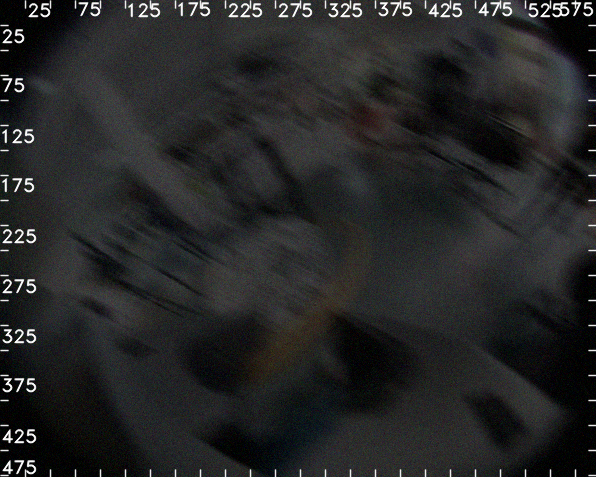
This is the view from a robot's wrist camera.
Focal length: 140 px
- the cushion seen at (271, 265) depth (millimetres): 410
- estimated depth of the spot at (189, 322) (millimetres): 901
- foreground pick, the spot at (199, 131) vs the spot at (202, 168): spot at (202, 168)
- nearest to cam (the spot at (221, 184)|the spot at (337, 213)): spot at (337, 213)
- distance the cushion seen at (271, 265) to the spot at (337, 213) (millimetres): 800
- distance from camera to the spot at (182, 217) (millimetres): 1321
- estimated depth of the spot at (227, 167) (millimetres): 2001
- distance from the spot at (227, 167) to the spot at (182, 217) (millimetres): 1162
